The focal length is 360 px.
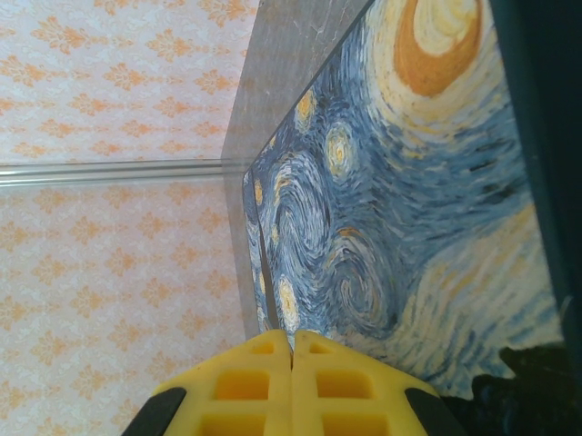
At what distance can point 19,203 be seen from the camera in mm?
687

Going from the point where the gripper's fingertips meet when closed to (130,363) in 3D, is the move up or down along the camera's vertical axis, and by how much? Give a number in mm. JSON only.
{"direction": "down", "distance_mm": 245}

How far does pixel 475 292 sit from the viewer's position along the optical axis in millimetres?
63

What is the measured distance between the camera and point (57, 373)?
62.6 cm

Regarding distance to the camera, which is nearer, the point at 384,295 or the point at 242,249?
the point at 384,295

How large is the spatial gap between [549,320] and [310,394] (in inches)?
1.56

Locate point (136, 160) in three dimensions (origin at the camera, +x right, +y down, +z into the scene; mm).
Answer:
(-335, -116, 750)

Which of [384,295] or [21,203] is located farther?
[21,203]

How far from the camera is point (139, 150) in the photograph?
0.713m

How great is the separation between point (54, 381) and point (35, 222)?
11.74 inches

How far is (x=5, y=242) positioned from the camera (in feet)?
2.173

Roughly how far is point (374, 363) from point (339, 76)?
0.073 meters

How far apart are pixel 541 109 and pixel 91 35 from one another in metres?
0.515

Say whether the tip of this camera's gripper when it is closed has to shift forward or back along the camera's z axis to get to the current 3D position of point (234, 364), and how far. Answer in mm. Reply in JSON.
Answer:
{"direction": "back", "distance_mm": 21}

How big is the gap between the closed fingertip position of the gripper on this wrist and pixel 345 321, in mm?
19

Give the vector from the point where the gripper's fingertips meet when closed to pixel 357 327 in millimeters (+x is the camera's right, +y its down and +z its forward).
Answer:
(17, -4, 5)

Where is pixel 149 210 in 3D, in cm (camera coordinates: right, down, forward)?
(-31.1, -1.0, 75.9)

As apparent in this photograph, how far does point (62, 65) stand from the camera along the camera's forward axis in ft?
1.532

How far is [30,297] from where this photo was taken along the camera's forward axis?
64.8 centimetres

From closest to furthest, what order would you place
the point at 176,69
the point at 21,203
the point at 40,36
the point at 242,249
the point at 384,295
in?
the point at 384,295
the point at 40,36
the point at 176,69
the point at 242,249
the point at 21,203

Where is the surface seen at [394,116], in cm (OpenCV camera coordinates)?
(2.2, -2.2, 7.8)

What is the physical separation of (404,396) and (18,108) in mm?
672

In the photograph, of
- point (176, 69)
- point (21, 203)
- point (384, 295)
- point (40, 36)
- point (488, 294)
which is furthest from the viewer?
point (21, 203)

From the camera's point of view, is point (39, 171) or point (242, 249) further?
point (39, 171)

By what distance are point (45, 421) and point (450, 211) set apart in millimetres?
786

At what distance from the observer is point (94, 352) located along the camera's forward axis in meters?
0.652

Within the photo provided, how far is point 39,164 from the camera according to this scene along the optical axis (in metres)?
0.693
